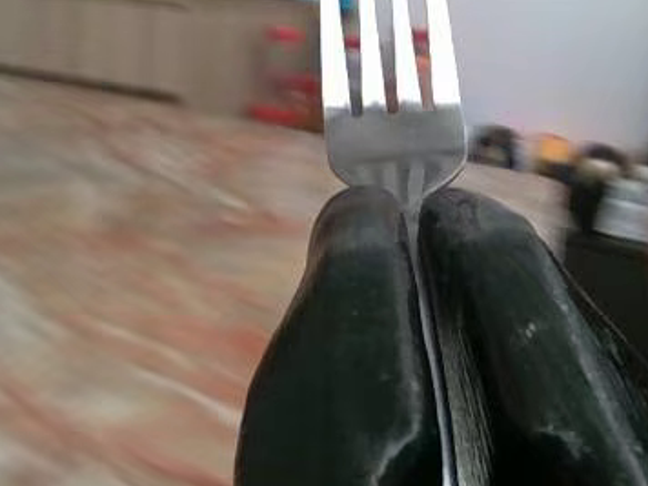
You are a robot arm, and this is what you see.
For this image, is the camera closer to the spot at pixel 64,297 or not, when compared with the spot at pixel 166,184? yes
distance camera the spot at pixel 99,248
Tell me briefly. I'd say 555 mm.
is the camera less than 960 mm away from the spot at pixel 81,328 yes
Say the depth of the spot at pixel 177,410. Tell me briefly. The depth is 374 mm.
